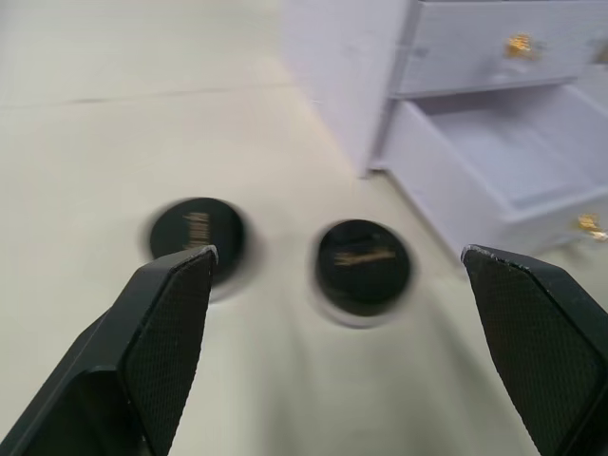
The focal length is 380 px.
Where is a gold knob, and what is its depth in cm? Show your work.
Position in the image: (518, 47)
Opposite edges: (522, 33), (522, 58)
Size in pixels = 58 - 33 = 25 px
True size: about 1.5 cm
Distance from the camera = focal length * true size / size in pixels = 380 * 1.5 / 25 = 22.8 cm
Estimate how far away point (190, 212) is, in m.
0.203
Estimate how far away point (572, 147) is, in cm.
27.5
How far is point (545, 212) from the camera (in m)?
0.184
